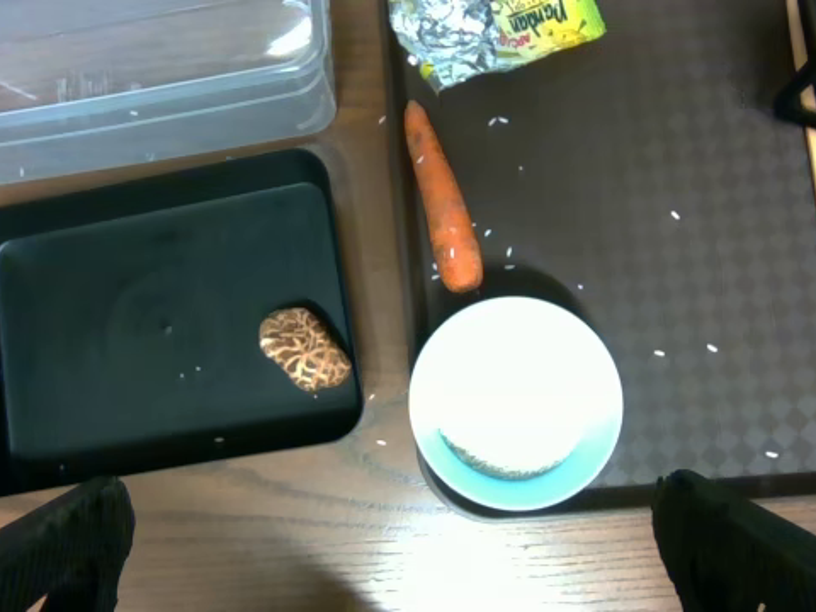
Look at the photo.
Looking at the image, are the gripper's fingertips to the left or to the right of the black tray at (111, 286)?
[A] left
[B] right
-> [B]
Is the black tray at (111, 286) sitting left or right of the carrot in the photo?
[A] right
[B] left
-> [B]
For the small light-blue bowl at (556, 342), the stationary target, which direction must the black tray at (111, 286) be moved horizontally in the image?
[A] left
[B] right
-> [B]
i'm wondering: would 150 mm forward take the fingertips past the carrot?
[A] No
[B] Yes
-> [A]
